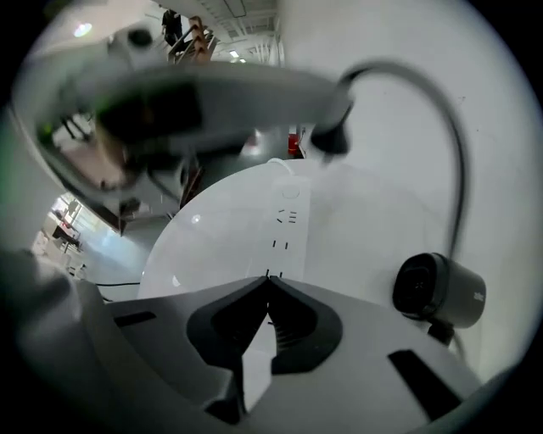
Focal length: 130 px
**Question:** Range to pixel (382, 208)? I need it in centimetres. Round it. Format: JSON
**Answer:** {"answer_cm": 18}

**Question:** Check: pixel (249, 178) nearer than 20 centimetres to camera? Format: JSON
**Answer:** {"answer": false}

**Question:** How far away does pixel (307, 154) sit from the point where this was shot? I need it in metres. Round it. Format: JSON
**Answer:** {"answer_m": 1.28}

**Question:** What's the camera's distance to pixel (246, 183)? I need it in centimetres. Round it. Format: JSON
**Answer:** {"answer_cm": 26}

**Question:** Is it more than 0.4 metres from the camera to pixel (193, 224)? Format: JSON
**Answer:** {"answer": false}

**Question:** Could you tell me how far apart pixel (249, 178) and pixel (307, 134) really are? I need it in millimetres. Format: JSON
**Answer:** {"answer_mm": 1212}

